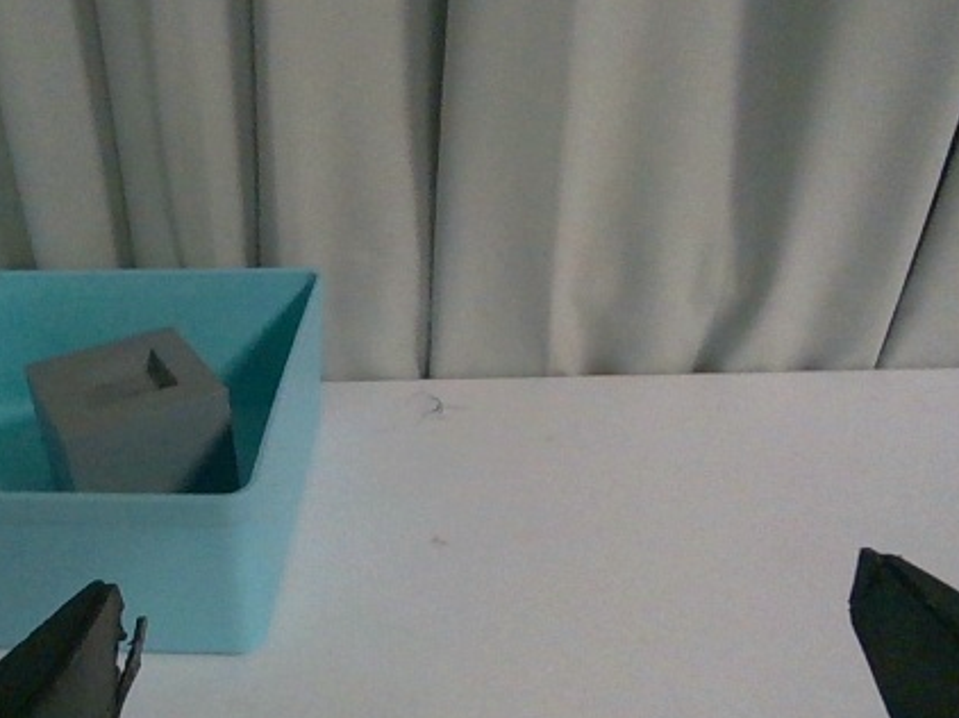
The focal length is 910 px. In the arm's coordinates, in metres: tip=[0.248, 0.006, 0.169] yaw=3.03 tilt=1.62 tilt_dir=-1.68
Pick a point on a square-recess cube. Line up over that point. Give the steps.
Square-recess cube: pixel (130, 416)
Spot straight below the gripper: below the image
Error right in the image: about -0.145 m
Error up in the image: about 0.331 m
Image right, in the arm's axes = (cos(yaw), sin(yaw)) = (cos(3.03), sin(3.03)) = (-0.994, 0.111)
Image up, in the arm's axes = (-sin(yaw), cos(yaw)) = (-0.111, -0.994)
Move = error right * image right + error up * image up = -0.145 * (-0.994, 0.111) + 0.331 * (-0.111, -0.994) = (0.107, -0.345) m
New position = tip + move = (0.248, 0.006) + (0.107, -0.345) = (0.355, -0.339) m
Distance to move = sqrt(0.107^2 + (-0.345)^2) = 0.361 m
Lined up before moving (within 0.02 m)? 0.361 >= 0.02, so no
